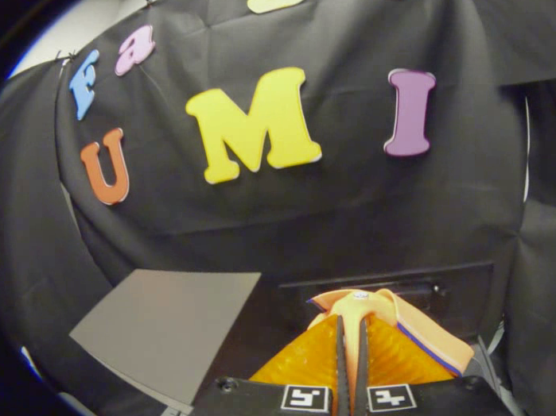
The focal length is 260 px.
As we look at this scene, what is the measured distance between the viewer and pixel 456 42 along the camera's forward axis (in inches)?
17.79

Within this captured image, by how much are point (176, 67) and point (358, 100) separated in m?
0.606

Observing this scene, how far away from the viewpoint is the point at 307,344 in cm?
10.2

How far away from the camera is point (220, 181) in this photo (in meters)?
0.769

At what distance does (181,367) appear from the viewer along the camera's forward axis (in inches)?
10.14

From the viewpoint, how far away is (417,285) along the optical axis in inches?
13.19

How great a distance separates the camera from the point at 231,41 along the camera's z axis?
23.88 inches

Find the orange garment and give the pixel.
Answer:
[395, 318]

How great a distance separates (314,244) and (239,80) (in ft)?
2.056

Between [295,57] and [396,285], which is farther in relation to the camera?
[295,57]

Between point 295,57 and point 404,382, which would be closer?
point 404,382

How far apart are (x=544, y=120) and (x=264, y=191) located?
0.843 metres

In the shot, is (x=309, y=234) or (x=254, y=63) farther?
(x=309, y=234)

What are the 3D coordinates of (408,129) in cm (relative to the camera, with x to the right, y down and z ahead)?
(35.1, -26.1, 62.2)

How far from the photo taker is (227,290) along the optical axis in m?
0.439

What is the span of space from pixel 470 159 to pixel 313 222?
529 mm

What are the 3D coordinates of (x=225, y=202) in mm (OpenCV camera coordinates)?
(-168, -19, 799)

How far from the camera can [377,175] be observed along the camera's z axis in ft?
2.284
